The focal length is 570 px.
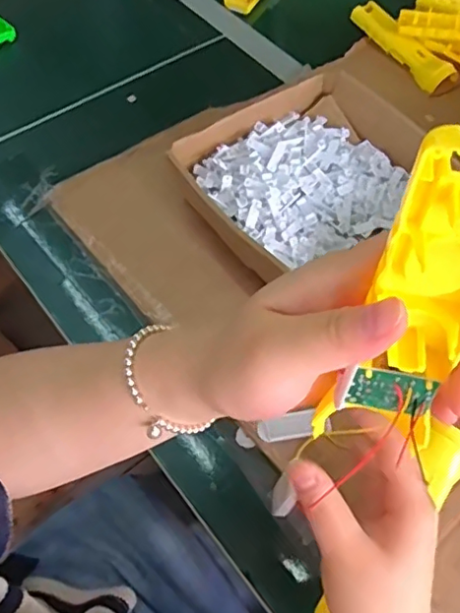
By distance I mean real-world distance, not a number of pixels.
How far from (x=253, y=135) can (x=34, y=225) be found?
0.804 ft

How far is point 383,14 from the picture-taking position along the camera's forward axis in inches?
29.11

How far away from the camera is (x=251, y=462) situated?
472 mm

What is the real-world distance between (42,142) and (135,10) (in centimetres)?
30.7

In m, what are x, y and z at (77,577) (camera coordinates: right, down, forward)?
(-0.127, 0.226, 0.481)

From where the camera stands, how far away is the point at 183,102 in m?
0.69

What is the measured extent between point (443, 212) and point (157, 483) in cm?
46.2

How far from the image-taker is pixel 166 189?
1.952 feet

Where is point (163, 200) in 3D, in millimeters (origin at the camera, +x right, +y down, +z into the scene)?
(-71, -113, 603)

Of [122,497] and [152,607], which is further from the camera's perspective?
[122,497]

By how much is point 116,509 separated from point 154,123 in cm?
43.1

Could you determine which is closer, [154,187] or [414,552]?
[414,552]

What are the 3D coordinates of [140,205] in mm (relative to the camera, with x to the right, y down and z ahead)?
(-96, -109, 608)

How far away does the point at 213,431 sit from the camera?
473mm

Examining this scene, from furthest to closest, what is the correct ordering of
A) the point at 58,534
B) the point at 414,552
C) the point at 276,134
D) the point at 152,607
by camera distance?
the point at 276,134 → the point at 58,534 → the point at 152,607 → the point at 414,552

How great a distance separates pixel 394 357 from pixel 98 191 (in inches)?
18.36

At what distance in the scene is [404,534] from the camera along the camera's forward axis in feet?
0.95

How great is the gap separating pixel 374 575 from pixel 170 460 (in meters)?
0.47

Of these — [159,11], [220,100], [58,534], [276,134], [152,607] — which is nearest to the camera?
[152,607]

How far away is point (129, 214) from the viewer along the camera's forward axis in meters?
0.61

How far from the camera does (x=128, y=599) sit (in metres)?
0.43

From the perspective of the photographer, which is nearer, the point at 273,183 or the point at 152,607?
the point at 152,607

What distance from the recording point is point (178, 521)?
1.790 ft
